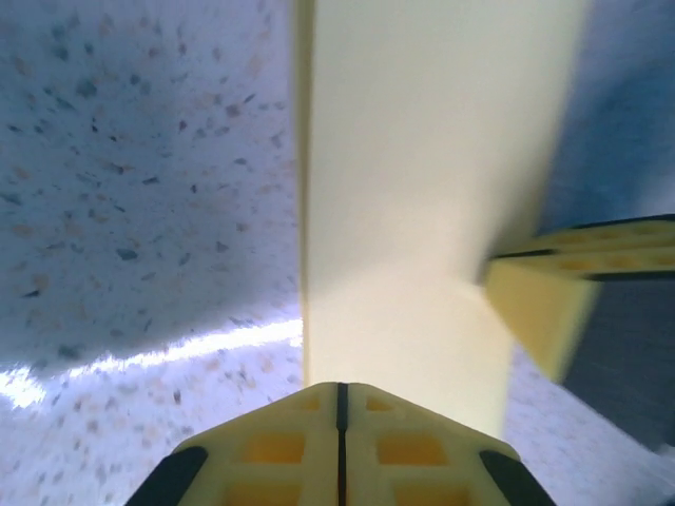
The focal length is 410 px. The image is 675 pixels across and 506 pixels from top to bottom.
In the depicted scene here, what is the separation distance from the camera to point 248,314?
11.2 cm

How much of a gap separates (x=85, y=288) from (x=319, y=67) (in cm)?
7.5

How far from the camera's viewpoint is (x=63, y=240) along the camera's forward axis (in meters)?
0.086

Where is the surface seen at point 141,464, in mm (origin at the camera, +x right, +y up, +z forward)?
(-53, -58, 111)

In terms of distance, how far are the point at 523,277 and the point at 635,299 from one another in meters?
0.031

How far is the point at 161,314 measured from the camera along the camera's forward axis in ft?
0.332

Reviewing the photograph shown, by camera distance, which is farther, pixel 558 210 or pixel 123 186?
pixel 558 210

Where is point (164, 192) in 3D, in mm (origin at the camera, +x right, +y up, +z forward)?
(-39, 14, 93)

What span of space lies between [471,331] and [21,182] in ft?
0.485

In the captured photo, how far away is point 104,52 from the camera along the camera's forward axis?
80 millimetres

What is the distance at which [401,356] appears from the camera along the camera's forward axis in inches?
5.76

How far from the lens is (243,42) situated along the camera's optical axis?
0.299 ft

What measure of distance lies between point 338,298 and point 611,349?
0.258 ft

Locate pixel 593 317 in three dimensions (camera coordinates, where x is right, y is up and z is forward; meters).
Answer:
(0.071, -0.018, 0.114)

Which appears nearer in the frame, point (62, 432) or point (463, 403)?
point (62, 432)

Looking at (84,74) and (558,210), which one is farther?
(558,210)

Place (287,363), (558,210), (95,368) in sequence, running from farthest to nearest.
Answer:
(558,210) > (287,363) > (95,368)

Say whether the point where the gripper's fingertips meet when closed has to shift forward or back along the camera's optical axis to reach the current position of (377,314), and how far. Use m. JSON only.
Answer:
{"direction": "forward", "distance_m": 0.042}

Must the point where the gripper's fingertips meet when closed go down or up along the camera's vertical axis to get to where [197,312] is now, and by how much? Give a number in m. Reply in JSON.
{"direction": "up", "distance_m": 0.019}

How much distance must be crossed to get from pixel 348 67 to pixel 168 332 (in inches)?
3.20

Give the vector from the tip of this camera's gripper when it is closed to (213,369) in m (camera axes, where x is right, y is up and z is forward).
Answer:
(-0.035, 0.002, 0.019)

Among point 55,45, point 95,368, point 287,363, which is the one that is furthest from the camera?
point 287,363

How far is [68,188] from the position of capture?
84mm

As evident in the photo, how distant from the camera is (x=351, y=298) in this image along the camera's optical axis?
0.419 feet

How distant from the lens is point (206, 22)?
0.284 feet

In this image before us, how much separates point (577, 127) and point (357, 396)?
137 millimetres

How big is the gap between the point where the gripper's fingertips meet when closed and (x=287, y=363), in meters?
0.034
